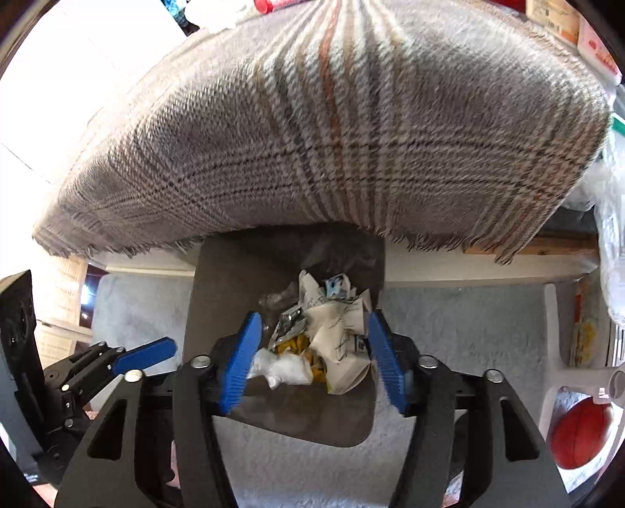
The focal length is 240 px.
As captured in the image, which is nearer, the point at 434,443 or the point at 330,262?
the point at 434,443

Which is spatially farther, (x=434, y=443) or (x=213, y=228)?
(x=213, y=228)

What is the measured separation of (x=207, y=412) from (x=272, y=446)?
43.1cm

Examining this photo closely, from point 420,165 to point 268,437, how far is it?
1.586 ft

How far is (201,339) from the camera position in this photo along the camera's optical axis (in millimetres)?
216

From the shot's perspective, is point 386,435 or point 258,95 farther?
point 386,435

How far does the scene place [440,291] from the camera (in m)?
0.364

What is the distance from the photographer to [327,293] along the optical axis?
1.072 feet

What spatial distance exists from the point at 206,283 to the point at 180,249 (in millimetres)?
57

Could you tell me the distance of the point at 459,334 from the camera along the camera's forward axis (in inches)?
13.08

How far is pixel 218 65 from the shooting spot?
0.283 feet

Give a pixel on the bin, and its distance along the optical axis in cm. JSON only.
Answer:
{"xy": [219, 281], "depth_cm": 26.0}

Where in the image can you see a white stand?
[555,352]

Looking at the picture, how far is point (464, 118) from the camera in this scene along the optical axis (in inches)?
2.68

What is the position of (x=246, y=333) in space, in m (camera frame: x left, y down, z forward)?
(0.029, 0.034, 0.100)

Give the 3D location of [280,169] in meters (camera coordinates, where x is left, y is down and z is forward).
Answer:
(0.016, -0.045, 0.117)

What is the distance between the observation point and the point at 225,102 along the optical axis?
0.256 feet

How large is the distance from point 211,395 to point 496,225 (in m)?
0.182

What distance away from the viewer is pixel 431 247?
7.18 inches
